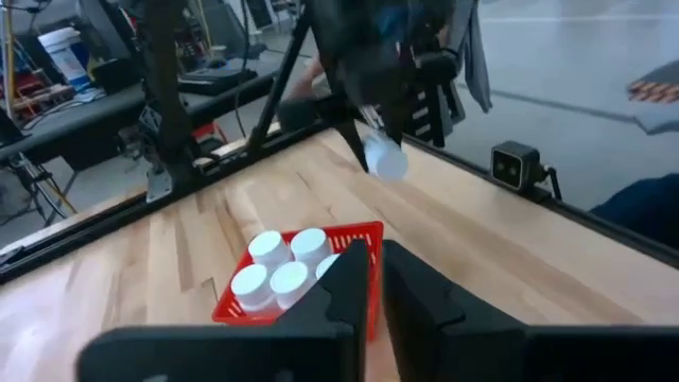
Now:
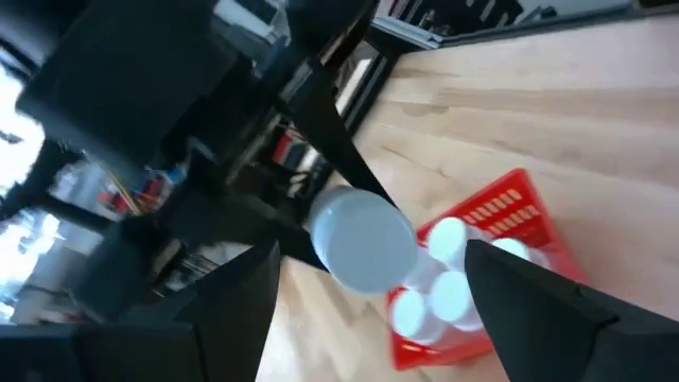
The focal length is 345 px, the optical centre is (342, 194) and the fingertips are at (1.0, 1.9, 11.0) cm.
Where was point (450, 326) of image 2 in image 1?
[275, 299]
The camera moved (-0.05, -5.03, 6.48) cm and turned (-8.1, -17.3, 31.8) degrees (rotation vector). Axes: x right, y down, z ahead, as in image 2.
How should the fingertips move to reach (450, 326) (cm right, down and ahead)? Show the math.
In image 1: (275, 299)
Lens distortion: small
Without the rotation = (275, 299) rotated by (8.1, 17.3, -31.8) degrees = (426, 241)
Shift in y = 241 − 326 = -85 px
Pixels from centre = 241 − 194 = 47 px
Depth = (focal length × move down − pixels from centre × move ahead) ÷ shift = (345 × (-5.03) − 47 × 6.48) ÷ (-85) = (-1735.35 − 304.56) ÷ (-85) = -2039.91 ÷ (-85) = 24.0 cm
Right of the camera = (x − centre x) × depth ÷ focal length = (450 − 342) × 24.0 ÷ 345 = 7.5 cm
Down from the camera = (y − centre y) × depth ÷ focal length = (326 − 194) × 24.0 ÷ 345 = 9.2 cm
Offset = (right, down, depth) − fingertips = (7.5, 9.2, 24.0) − (1.0, 1.9, 11.0) = (6.5, 7.3, 13.0) cm
If I closed now, would that point be between the fingertips? no
